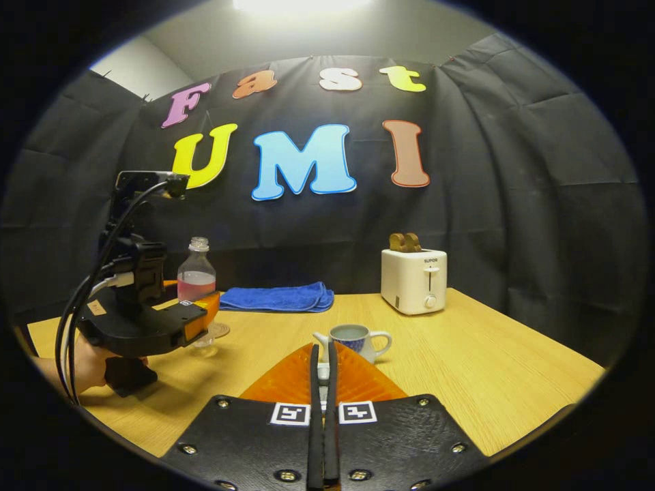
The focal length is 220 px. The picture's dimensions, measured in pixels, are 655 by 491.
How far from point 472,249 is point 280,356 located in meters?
0.700

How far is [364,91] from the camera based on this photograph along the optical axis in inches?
27.09

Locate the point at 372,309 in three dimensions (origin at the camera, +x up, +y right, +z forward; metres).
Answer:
(-0.192, 0.120, 0.547)

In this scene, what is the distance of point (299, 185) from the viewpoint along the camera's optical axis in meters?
0.694

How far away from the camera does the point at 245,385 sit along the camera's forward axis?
0.225 m

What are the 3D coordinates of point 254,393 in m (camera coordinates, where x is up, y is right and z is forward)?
(-0.076, -0.033, 0.073)

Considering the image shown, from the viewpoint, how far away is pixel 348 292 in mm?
703

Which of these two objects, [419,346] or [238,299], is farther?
[238,299]

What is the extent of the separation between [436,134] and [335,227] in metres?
0.611

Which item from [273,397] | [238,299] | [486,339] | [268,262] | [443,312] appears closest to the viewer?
[273,397]

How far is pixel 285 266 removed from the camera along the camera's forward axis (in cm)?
70.6

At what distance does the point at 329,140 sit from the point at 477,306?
0.765 metres

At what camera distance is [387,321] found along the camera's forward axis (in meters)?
0.458

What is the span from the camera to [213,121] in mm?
696

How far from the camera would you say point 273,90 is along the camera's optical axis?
0.696m

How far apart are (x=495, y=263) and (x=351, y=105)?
0.848 m

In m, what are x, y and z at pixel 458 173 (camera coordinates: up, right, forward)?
(0.310, 0.494, 0.671)

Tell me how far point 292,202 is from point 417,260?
44.3 cm

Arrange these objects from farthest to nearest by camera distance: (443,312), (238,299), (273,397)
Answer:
(238,299) → (443,312) → (273,397)

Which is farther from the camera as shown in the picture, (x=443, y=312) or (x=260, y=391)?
(x=443, y=312)

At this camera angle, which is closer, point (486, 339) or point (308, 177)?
point (486, 339)

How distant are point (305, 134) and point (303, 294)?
627mm

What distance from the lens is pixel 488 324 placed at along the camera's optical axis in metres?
0.345
